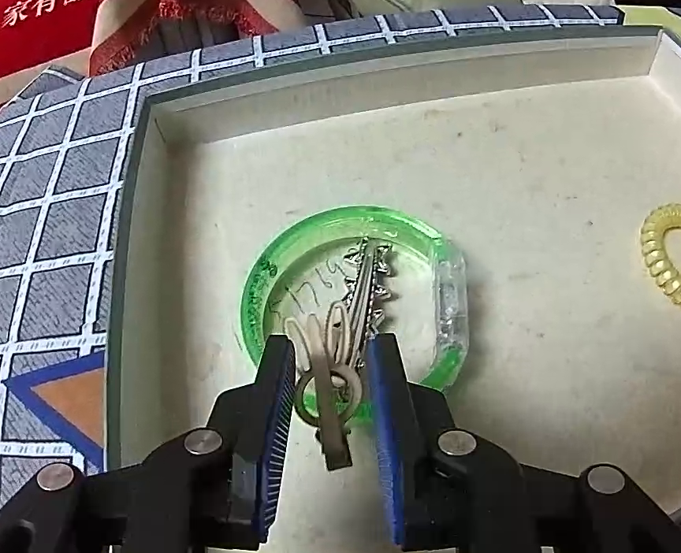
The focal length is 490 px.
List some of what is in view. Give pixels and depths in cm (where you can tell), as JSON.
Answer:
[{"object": "hair clip", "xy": [333, 396], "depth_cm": 12.9}, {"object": "bangle", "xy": [352, 300]}, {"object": "tray", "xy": [485, 159], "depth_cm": 20.2}]

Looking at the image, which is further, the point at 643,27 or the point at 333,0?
the point at 333,0

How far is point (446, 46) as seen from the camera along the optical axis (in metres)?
0.207

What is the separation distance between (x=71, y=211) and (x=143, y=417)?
4.96 inches

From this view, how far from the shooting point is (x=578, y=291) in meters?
0.162

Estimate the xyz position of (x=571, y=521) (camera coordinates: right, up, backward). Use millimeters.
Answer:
(38, -42, -68)

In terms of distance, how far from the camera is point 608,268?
0.544ft

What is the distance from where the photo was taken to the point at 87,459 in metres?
0.142

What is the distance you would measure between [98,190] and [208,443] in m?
0.177

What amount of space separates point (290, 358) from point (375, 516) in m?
0.057

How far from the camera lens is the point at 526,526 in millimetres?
62

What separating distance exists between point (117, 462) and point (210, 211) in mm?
114

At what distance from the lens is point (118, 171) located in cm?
22.1

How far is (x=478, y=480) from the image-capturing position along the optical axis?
0.072 m

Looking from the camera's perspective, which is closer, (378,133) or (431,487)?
(431,487)

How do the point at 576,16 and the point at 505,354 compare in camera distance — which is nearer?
the point at 505,354

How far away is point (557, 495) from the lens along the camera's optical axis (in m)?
0.072

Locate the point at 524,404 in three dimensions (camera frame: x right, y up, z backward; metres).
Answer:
(0.057, -0.041, -0.142)
